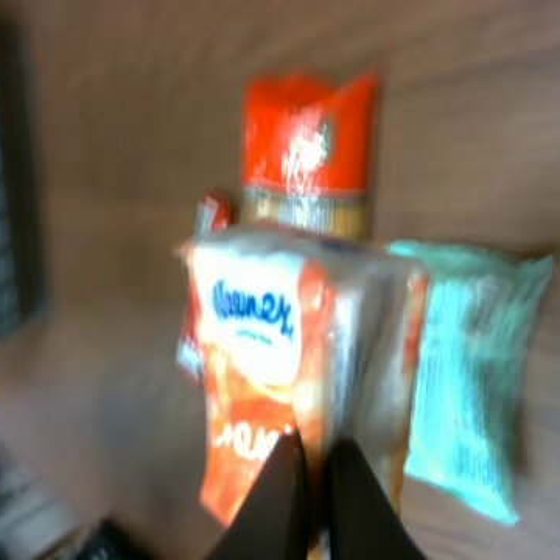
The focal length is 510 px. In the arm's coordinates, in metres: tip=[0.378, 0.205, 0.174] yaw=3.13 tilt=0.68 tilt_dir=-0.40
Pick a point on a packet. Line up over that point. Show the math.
Packet: at (489, 285)
Spot straight below the gripper: (553, 296)
Error right in the image ≈ -0.024 m
Error up in the image ≈ 0.005 m
Image right, in the arm's axes = (cos(yaw), sin(yaw)) = (cos(3.13), sin(3.13)) = (-1.000, 0.012)
Image up, in the arm's axes = (-sin(yaw), cos(yaw)) = (-0.012, -1.000)
Move = error right × image right + error up × image up = -0.024 × (-1.000, 0.012) + 0.005 × (-0.012, -1.000) = (0.024, -0.005) m
Target = tip + move = (0.378, 0.205) + (0.024, -0.005) = (0.402, 0.200) m
Distance to move = √(0.024² + (-0.005)²) = 0.025 m
Lined up before moving (within 0.02 m)? 0.025 ≥ 0.02, so no
